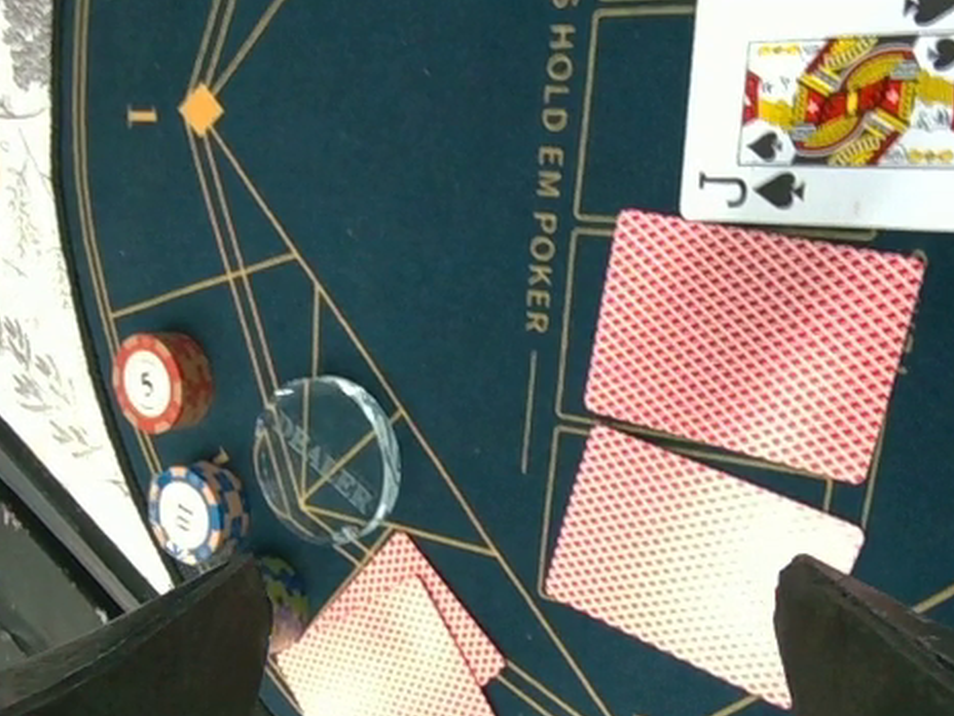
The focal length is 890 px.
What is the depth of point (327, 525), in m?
0.340
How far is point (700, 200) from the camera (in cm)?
25.7
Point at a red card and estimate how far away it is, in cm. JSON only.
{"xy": [755, 319], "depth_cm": 25.7}
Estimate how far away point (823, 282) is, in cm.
24.6
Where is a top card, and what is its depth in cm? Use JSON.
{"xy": [864, 73], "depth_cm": 23.2}
